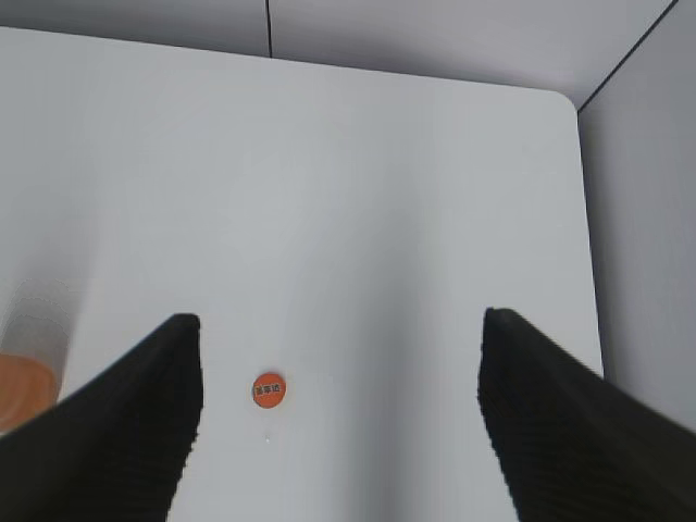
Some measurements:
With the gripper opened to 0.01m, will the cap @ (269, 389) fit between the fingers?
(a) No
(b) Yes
(a) No
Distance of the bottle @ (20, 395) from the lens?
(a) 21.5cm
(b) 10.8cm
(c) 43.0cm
(c) 43.0cm
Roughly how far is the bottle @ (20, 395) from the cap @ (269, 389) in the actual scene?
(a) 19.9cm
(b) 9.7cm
(a) 19.9cm
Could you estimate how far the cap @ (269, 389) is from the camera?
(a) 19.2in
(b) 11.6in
(a) 19.2in
